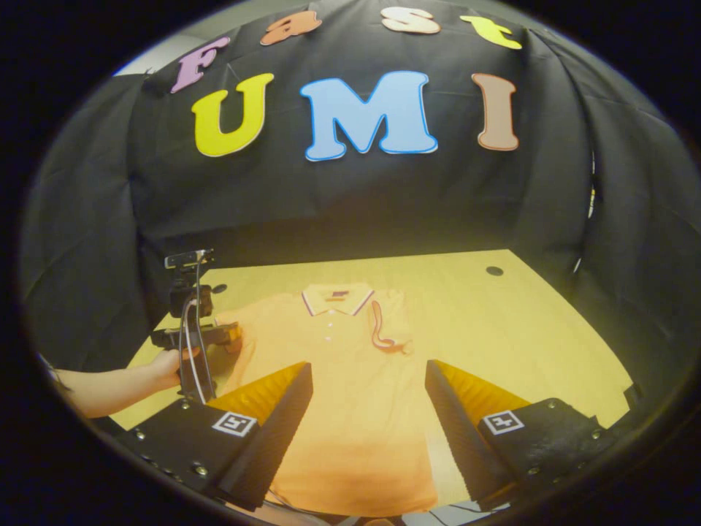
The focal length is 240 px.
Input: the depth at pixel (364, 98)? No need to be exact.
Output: It's 461 millimetres away.
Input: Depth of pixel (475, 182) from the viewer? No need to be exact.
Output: Approximately 563 millimetres.
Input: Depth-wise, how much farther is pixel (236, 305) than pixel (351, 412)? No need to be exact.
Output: 272 millimetres farther.
